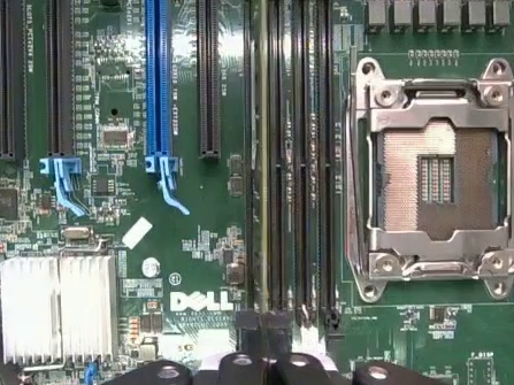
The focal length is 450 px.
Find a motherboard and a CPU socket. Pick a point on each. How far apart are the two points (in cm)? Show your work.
Motherboard: pixel (252, 106), depth ≈ 19.0 cm
CPU socket: pixel (436, 144), depth ≈ 19.0 cm
Gap across the image ≈ 7.9 cm
Depth gap = 19.0 − 19.0 = 0.0 cm
Total distance = √(gap across the image² + depth gap²) = √(7.9² + 0.0²) = 7.9 cm
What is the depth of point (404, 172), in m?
0.190
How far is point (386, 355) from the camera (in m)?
0.194
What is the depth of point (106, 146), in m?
0.190
